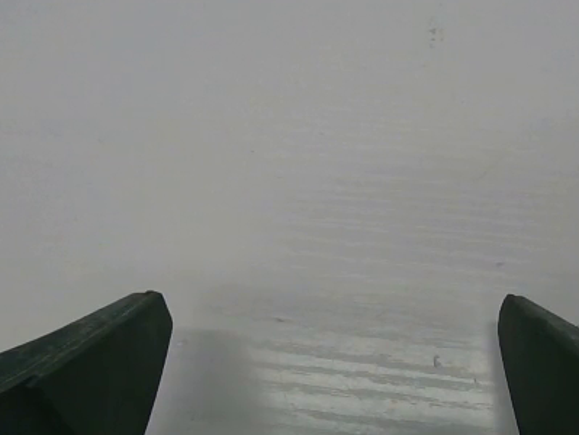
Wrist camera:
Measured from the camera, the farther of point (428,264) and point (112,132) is point (112,132).
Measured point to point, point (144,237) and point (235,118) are 53 mm apart.
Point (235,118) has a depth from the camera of 211 mm.
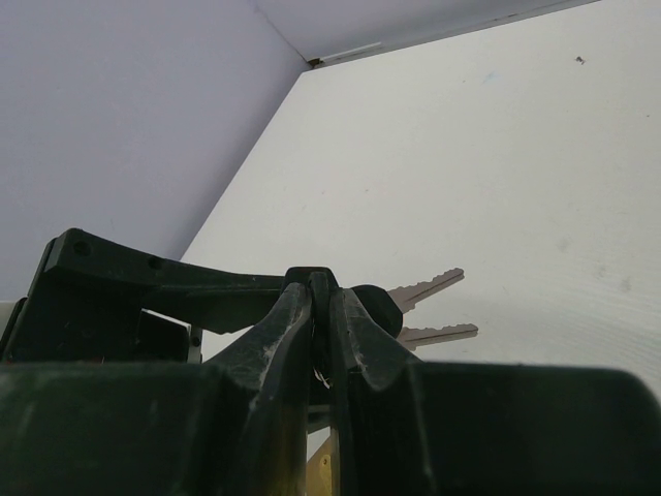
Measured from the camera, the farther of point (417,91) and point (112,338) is point (417,91).
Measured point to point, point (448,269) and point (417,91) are 255 mm apart.
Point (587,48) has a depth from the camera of 345 mm.
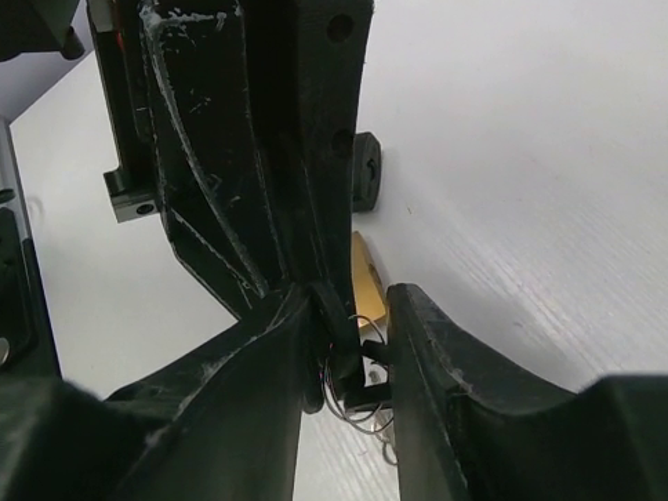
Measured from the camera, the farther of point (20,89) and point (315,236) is point (20,89).
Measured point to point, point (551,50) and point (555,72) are 21 mm apart.
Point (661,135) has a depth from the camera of 309 mm.
